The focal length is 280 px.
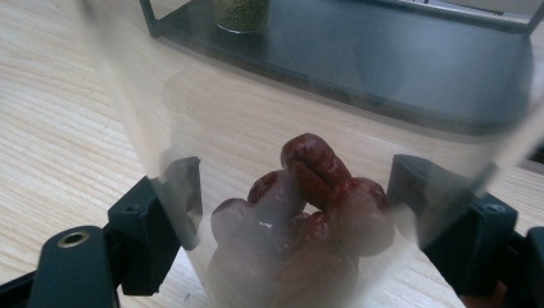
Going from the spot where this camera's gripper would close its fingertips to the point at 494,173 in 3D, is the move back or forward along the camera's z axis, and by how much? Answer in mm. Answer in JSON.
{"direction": "forward", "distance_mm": 63}

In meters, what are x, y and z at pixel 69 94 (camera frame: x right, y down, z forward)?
(-0.159, -0.047, 0.218)

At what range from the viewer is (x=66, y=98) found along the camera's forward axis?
0.705ft

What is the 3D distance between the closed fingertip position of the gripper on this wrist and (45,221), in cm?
13.7

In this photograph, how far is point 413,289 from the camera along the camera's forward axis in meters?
0.13

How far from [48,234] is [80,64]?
0.17 meters

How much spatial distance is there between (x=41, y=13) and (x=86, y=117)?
21.1cm

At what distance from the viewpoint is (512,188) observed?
0.561ft

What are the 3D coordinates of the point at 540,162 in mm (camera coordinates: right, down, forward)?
(180, 6, 186)

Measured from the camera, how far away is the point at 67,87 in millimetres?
223

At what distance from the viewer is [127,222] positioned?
0.06 m

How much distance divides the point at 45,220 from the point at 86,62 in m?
0.16

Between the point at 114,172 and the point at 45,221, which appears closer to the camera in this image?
the point at 45,221

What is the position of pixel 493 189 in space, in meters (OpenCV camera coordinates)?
(0.137, 0.022, 0.170)

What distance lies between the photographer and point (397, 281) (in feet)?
0.43

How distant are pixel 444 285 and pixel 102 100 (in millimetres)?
251

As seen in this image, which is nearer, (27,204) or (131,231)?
(131,231)

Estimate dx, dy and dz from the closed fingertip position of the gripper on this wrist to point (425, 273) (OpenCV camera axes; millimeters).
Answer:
(66, 52, 23)

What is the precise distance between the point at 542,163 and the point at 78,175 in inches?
11.69

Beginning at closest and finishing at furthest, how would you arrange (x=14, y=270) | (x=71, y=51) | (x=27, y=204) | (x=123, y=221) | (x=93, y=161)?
(x=123, y=221), (x=14, y=270), (x=27, y=204), (x=93, y=161), (x=71, y=51)

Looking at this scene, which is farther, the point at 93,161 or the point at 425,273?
the point at 93,161

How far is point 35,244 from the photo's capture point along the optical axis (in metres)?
0.14

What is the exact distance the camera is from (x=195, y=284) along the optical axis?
0.424ft

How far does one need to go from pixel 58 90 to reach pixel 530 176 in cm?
34.5

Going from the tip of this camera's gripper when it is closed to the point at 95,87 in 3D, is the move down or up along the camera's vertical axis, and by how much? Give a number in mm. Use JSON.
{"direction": "up", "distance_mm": 60}

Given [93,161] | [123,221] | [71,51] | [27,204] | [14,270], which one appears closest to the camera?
[123,221]

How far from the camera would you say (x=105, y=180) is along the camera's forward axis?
16.6cm
